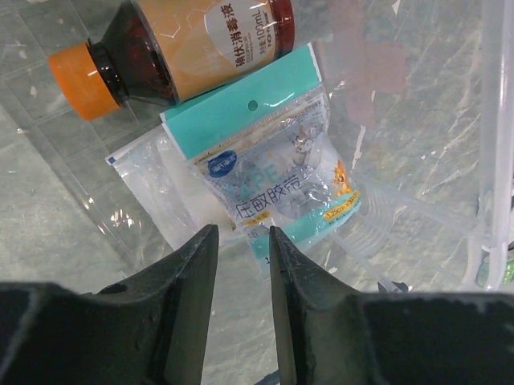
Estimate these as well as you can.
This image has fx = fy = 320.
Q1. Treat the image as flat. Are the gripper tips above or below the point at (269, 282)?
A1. Above

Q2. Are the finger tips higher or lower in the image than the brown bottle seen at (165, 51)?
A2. Lower

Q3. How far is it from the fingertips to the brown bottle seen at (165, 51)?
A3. Approximately 8.7cm

